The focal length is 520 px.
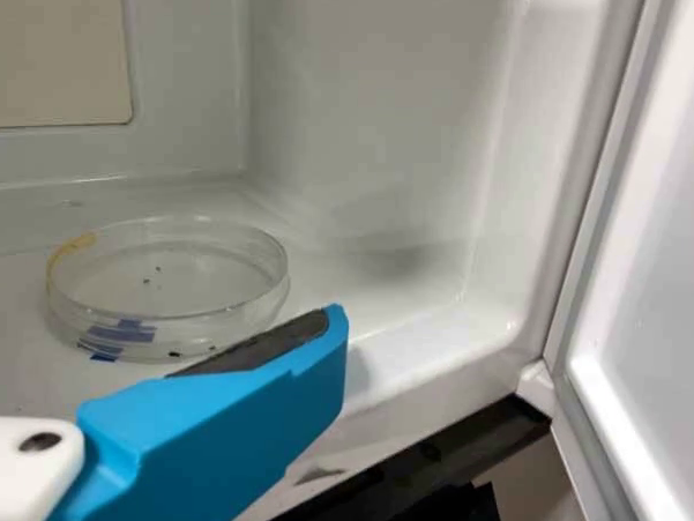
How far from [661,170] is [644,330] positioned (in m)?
0.047

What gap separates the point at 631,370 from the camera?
6.31 inches

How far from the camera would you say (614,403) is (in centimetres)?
16.3

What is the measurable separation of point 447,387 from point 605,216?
0.075 meters

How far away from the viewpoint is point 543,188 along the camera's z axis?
0.177 metres

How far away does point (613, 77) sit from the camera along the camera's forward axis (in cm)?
15.9

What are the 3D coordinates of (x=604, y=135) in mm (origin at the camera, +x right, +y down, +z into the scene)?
(81, -39, 165)

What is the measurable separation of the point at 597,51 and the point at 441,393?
11.8 cm

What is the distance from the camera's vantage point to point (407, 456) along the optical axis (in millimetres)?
181

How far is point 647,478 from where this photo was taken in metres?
0.141

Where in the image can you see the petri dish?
(166,314)

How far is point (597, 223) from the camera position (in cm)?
16.8

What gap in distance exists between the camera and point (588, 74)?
0.161 meters

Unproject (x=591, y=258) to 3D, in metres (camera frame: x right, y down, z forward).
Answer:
(0.080, -0.001, 0.172)
